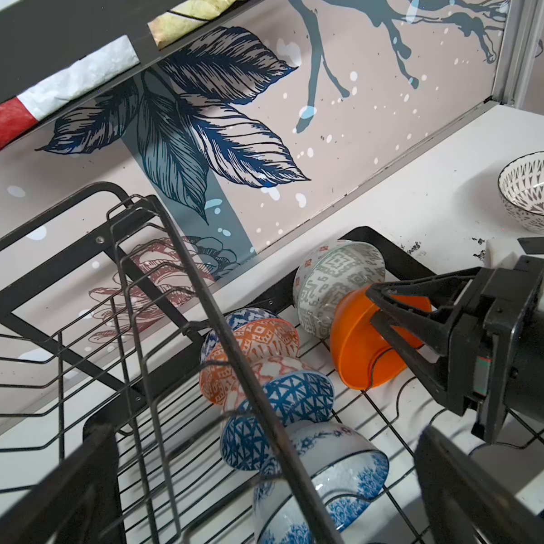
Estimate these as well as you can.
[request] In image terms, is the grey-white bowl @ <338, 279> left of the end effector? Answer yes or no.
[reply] No
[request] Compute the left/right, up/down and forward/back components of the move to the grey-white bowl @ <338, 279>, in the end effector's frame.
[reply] 8.6 cm right, 7.5 cm down, 23.2 cm forward
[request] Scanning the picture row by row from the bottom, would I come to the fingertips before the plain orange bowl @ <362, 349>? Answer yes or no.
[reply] Yes
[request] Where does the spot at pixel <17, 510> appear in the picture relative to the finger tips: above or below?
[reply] Below
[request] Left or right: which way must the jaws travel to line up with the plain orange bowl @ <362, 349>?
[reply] Right
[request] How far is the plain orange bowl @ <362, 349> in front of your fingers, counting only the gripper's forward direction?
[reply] Approx. 17.2 cm
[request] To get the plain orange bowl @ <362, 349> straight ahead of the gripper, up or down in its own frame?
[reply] Down
